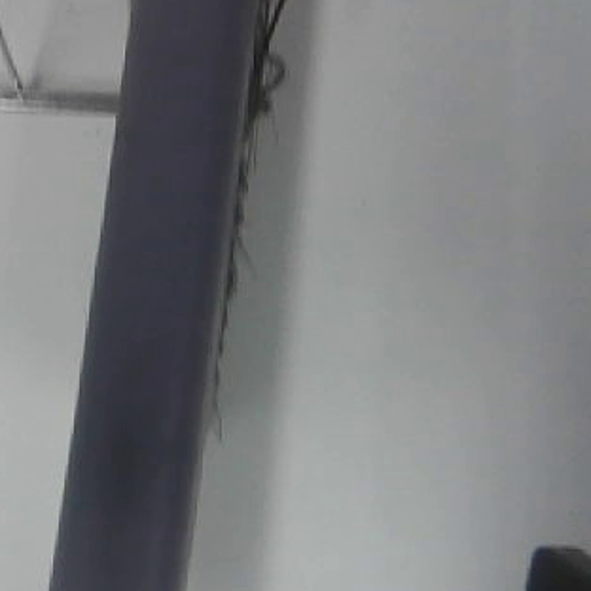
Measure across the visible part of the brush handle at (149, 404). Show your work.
Real span ≈ 2.9 cm
Endpoints: (78, 395), (203, 412)
Span in pixels = √((203 - 78)² + (412 - 395)²) = 126 px
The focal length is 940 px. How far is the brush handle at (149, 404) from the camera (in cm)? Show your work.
Depth = focal length · real span / span in pixels = 940 · 2.9 / 126 = 21.6 cm
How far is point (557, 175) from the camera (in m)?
0.327
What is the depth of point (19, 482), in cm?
31.9
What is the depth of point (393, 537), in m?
0.323
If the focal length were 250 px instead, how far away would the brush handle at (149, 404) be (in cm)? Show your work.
Depth = focal length · real span / span in pixels = 250 · 2.9 / 126 = 5.8 cm
